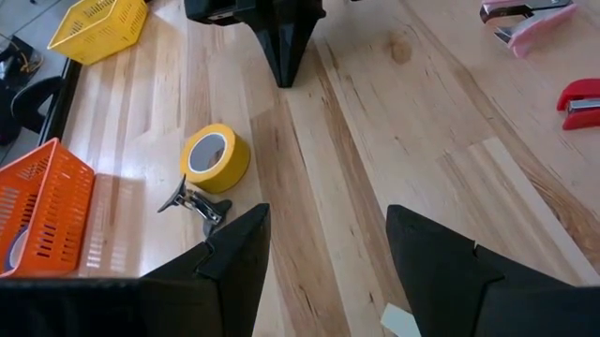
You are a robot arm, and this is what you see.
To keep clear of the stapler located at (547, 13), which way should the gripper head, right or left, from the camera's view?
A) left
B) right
A

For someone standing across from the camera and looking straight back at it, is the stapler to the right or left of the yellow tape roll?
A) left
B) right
A

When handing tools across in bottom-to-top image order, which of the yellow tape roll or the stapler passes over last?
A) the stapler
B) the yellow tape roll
A

